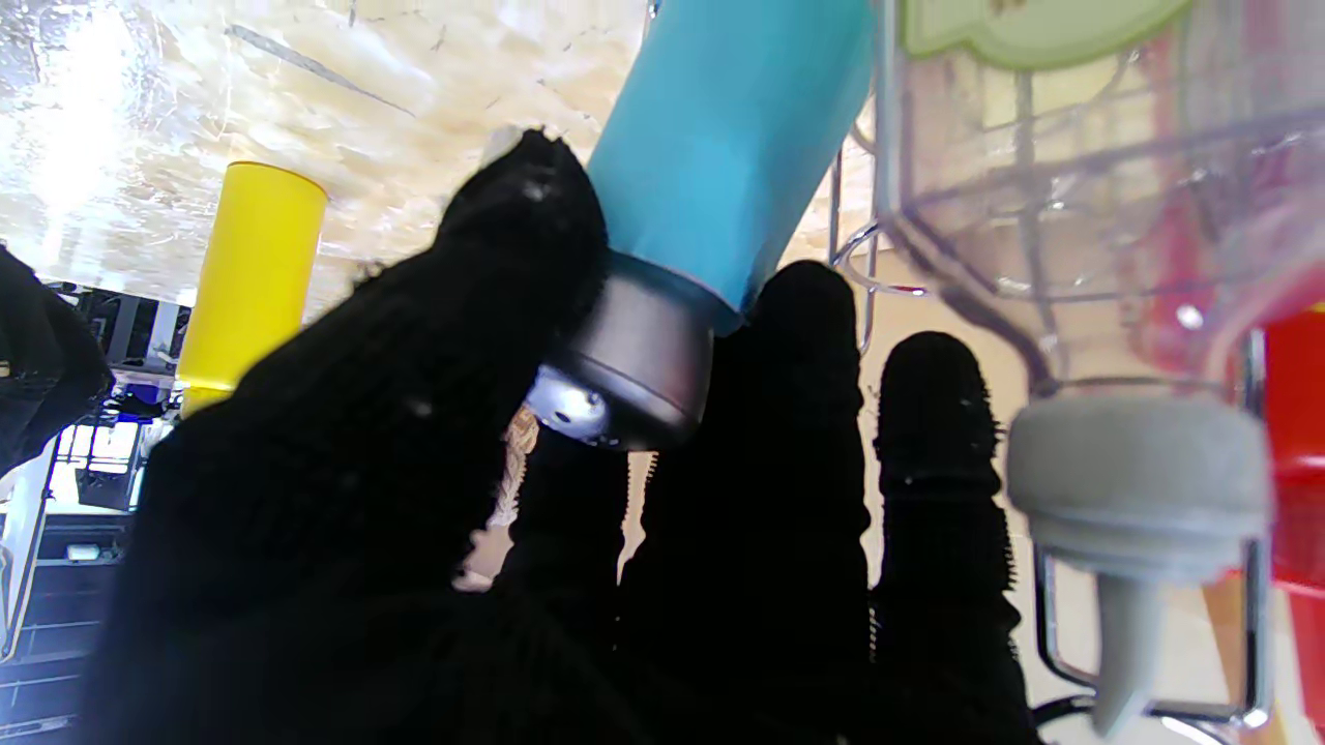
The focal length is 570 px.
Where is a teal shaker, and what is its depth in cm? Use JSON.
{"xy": [747, 84], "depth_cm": 10.1}
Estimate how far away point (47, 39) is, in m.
0.198
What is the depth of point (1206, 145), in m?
0.046
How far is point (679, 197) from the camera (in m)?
0.098
